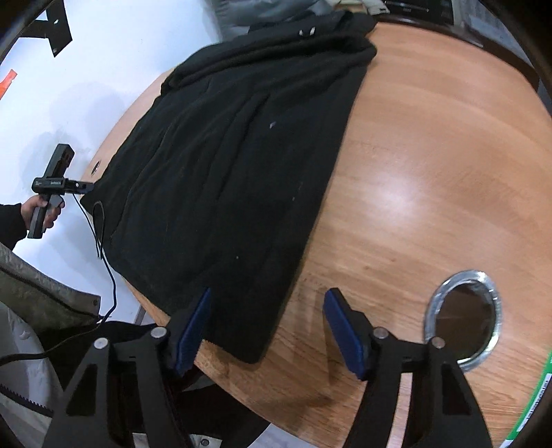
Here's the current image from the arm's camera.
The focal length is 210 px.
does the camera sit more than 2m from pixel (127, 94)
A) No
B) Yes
A) No
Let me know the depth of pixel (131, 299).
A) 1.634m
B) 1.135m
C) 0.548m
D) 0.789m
B) 1.135m
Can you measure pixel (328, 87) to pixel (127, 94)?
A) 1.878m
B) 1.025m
B) 1.025m
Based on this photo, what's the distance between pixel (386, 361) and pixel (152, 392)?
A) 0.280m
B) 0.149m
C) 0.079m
C) 0.079m
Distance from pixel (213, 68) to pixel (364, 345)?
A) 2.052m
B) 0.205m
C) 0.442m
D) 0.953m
C) 0.442m
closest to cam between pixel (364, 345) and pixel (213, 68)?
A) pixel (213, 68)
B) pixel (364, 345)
B) pixel (364, 345)
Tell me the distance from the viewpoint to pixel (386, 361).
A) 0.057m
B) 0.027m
A) 0.057m
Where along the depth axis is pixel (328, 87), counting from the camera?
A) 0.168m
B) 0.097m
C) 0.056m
A) 0.168m
